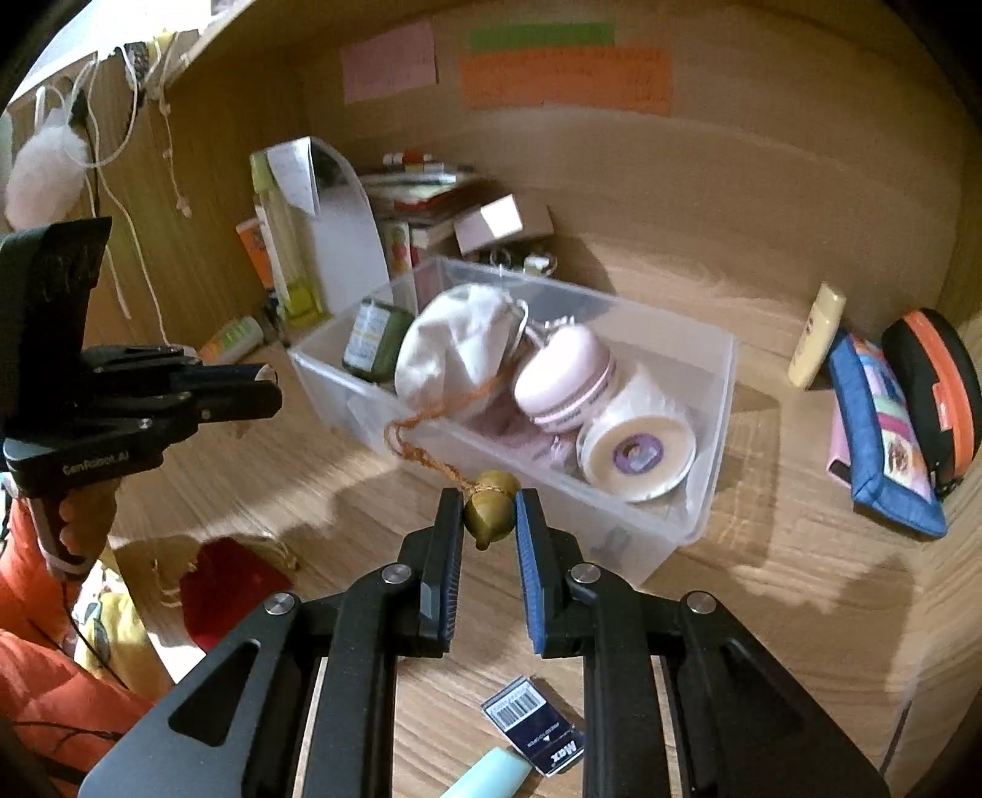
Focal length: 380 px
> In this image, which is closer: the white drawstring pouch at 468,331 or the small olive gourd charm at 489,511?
the small olive gourd charm
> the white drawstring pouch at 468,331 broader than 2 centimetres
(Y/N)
Y
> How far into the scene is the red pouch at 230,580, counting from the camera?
17.1 centimetres
